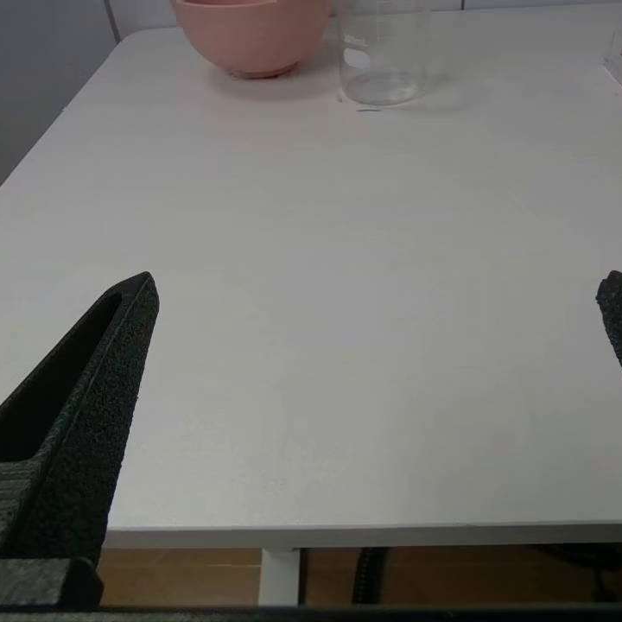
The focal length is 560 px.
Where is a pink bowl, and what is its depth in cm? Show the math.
Position in the image: (256, 35)
Edge pixels: (188, 39), (320, 39)
Span in the image = 320 - 188 = 132 px
Actual span ~ 11.6 cm
Distance from the camera = focal length * actual span / span in the image = 560 * 11.6 / 132 = 49.2 cm
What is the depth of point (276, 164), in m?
0.405
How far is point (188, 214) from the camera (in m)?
0.369
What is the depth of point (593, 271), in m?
0.306
